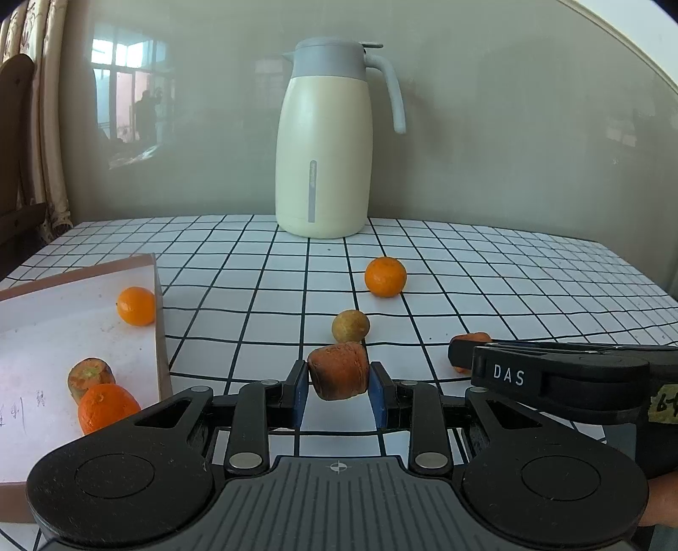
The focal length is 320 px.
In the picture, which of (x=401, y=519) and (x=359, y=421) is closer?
(x=401, y=519)

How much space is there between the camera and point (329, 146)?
35.4 centimetres

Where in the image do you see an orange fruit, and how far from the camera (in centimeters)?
(107, 406), 12.2 centimeters

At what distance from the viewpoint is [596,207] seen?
538 mm

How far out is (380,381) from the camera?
111 millimetres

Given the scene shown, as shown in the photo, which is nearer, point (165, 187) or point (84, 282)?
point (84, 282)

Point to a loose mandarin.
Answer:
(384, 276)

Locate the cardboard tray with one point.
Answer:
(158,297)

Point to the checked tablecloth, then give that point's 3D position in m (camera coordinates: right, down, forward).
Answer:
(530, 293), at (0.224, 0.000, 0.322)

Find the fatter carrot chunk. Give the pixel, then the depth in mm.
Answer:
(338,372), 138 mm

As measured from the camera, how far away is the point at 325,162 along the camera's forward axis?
361mm

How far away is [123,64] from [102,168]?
0.690 ft

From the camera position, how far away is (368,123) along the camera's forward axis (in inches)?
14.58

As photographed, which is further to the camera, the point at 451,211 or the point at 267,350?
the point at 451,211

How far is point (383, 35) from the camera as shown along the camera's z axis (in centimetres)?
38.5

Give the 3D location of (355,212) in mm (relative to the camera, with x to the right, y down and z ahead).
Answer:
(23, -108, 414)

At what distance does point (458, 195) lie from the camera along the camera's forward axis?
52.6 cm

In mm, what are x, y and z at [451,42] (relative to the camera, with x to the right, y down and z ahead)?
(191, -427, 388)

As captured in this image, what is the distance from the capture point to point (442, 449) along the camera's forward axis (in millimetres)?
64

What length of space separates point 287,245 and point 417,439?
0.349 metres

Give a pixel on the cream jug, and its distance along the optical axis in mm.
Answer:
(324, 140), 350 mm

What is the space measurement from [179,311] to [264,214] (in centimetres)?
31.3

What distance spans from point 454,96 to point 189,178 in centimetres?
48.3
